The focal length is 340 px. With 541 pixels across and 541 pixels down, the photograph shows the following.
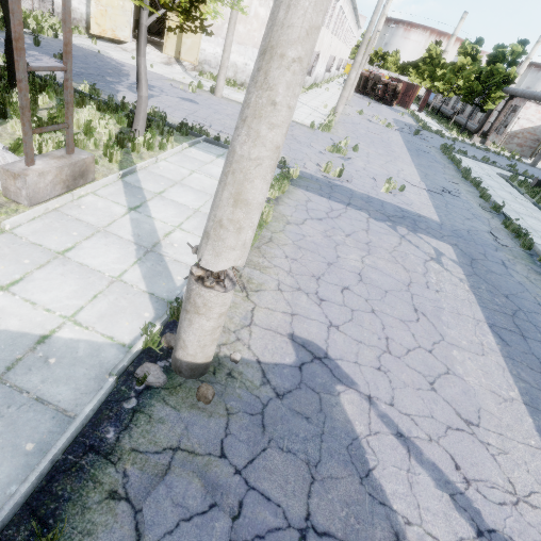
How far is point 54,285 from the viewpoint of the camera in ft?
15.0

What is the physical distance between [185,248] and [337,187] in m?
7.09

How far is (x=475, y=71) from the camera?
45.9 m

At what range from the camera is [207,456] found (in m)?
3.51

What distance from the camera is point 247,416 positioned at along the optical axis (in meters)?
4.00

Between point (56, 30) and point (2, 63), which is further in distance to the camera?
point (56, 30)

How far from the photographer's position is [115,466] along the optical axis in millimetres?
3155

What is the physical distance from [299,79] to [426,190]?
13919 millimetres

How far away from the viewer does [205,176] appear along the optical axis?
9227mm

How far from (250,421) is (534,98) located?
35.2 m

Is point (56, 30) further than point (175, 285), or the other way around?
point (56, 30)

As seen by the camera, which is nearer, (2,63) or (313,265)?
(313,265)

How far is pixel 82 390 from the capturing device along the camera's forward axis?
11.8ft

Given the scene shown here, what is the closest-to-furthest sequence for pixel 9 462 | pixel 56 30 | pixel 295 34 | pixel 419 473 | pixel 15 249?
pixel 295 34, pixel 9 462, pixel 419 473, pixel 15 249, pixel 56 30

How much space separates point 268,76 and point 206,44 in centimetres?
2561

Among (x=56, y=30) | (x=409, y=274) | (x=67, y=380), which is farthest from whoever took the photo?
(x=56, y=30)

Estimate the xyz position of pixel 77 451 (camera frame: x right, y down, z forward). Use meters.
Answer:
(-1.83, 1.70, 3.15)

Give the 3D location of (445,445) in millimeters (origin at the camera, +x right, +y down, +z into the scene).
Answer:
(2198, 2210, 4591)

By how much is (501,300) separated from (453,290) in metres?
1.28

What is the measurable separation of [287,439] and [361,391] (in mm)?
1422

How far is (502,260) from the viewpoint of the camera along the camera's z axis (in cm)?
1065

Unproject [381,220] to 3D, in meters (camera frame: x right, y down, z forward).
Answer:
(3.27, -1.51, 10.40)

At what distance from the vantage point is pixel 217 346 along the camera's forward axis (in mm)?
4666
